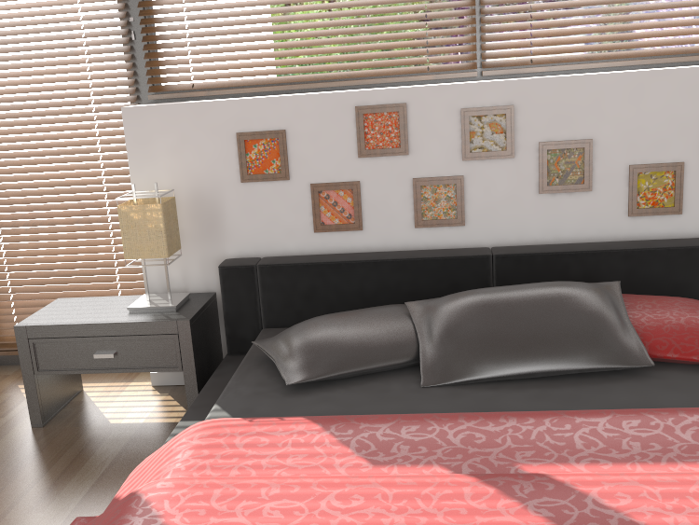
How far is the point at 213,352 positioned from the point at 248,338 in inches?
6.5

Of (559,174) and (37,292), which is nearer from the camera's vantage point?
(559,174)

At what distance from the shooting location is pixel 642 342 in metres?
2.64

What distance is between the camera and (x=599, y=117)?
3.19m

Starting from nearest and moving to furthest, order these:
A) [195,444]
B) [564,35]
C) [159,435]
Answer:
[195,444], [159,435], [564,35]

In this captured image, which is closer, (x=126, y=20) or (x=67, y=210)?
(x=126, y=20)

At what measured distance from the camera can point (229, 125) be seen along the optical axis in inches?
131

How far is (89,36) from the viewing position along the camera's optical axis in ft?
11.7

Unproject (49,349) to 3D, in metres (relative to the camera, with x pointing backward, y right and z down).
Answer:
(-3.15, -1.16, 0.33)

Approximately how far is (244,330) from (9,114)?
1.49 metres

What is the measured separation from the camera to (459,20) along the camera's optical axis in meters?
3.44

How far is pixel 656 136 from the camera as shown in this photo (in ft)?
10.5

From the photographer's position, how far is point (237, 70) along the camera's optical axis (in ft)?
11.9

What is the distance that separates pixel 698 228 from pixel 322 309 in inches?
58.8

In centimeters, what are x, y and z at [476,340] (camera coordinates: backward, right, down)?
(-260, 40, 25)

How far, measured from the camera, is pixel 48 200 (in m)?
3.76

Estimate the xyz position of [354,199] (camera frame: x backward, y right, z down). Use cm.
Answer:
(-334, 2, -25)

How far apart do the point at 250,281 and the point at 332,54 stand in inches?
41.4

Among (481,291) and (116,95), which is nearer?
(481,291)

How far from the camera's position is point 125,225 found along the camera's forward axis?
3152 mm

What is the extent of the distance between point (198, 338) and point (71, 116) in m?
1.29

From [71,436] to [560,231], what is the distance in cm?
207

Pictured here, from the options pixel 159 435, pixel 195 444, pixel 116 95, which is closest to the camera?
pixel 195 444
